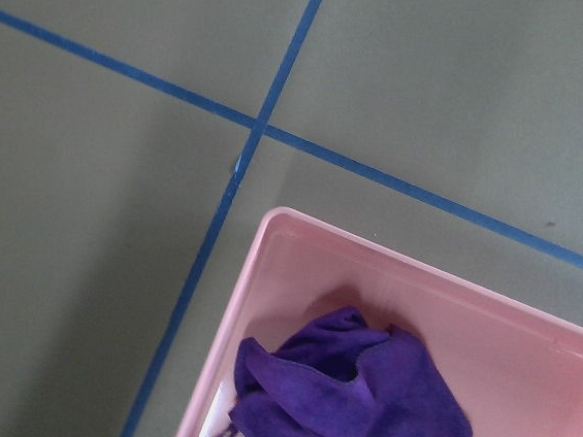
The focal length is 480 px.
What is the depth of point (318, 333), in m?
0.367
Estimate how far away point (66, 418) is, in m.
0.403
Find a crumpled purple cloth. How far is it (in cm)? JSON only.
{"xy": [356, 391], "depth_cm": 34.7}
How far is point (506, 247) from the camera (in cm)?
40.8
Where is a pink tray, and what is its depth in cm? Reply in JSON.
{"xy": [419, 289], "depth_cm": 40.3}
